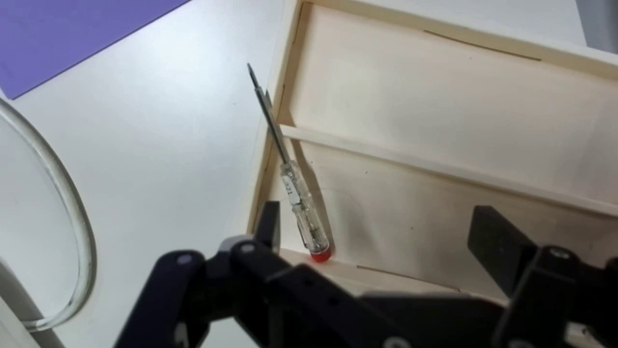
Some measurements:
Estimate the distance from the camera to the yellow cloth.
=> The camera can't see the yellow cloth from here.
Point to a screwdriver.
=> (286,164)
